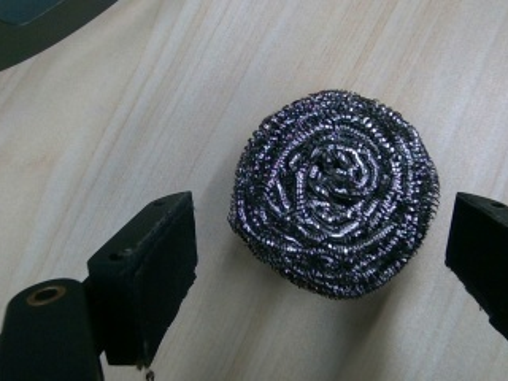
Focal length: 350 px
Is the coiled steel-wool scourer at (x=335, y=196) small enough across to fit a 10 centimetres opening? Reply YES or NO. YES
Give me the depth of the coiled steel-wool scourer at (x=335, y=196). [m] around 0.088 metres
